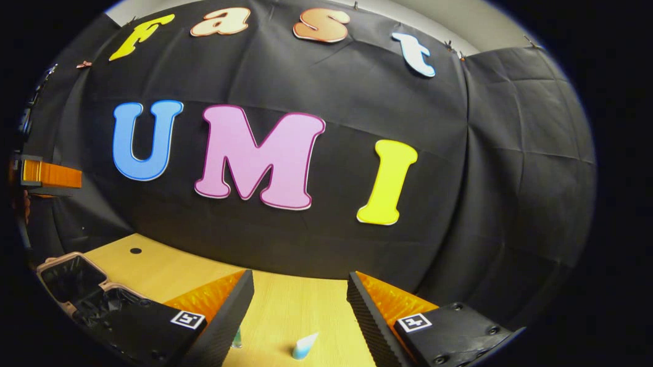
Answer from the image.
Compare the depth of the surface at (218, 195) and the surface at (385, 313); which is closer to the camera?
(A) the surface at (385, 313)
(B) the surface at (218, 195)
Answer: A
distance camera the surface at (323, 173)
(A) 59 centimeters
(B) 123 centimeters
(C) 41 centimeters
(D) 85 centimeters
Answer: A
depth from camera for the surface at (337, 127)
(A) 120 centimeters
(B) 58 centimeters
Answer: B
